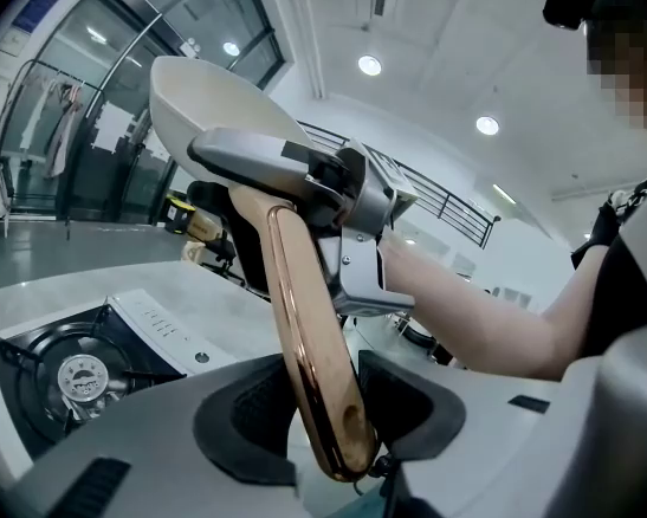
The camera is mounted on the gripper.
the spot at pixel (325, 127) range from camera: 409.6 cm
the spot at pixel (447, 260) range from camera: 412.3 cm
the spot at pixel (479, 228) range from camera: 403.7 cm
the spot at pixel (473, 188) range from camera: 390.3 cm
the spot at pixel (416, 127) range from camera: 380.1 cm
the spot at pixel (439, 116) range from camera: 352.9 cm
